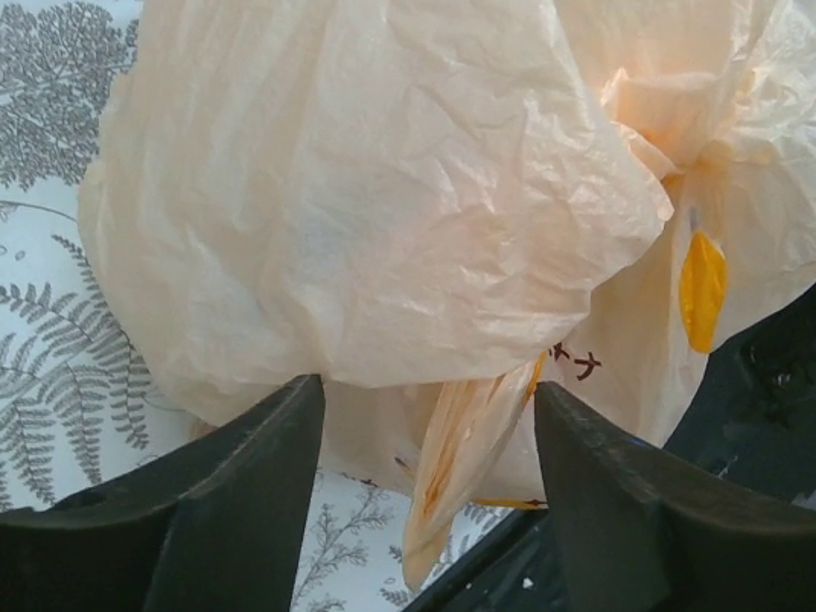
Question: Moving the orange tag seen at [704, 270] horizontally to reach the bag seen at [430, 178]: right or left?
Answer: left

Question: Is a gripper opening of 2.3 cm too small to fit around the orange tag seen at [704, 270]? (yes/no)
Answer: no

Question: in the photo, does the bag seen at [430, 178] have to go down or up to get to the orange tag seen at [704, 270]?
Answer: down

